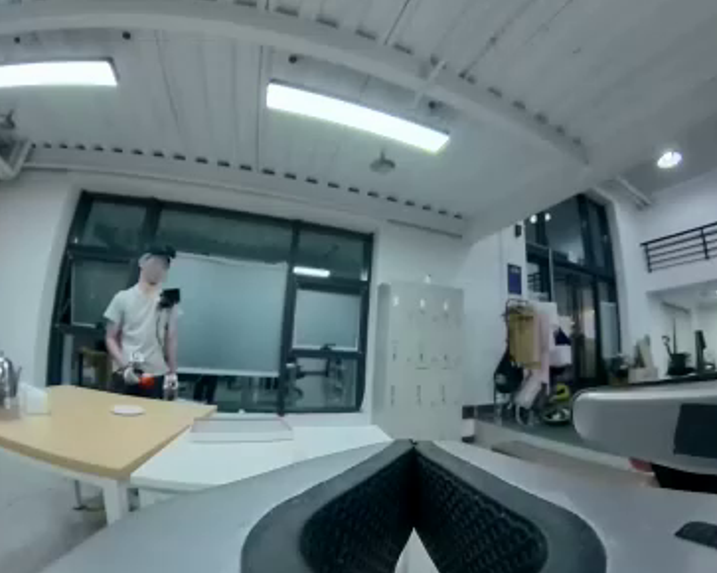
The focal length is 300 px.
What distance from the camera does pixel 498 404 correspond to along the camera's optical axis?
314.2 cm

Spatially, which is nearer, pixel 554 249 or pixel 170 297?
pixel 170 297

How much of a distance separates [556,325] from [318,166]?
11.468 ft

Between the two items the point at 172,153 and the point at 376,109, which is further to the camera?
the point at 172,153

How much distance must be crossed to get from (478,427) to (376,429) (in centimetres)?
254.3

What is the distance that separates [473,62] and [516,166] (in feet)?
4.261

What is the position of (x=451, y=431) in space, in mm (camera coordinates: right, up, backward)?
(940, -1538, -2831)

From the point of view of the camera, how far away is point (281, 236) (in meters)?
3.559

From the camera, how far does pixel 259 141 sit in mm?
2626

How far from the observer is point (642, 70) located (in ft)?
3.777

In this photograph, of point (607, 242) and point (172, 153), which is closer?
point (172, 153)

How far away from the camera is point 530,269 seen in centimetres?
456.2

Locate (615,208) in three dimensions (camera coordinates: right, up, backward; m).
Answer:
(6.064, 1.966, -5.471)

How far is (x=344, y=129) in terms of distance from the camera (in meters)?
2.390

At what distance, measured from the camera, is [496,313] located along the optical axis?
376.9cm

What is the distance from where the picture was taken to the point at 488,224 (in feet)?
11.154

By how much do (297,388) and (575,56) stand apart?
3834 millimetres

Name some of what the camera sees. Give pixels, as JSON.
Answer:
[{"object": "dish", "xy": [127, 408]}]
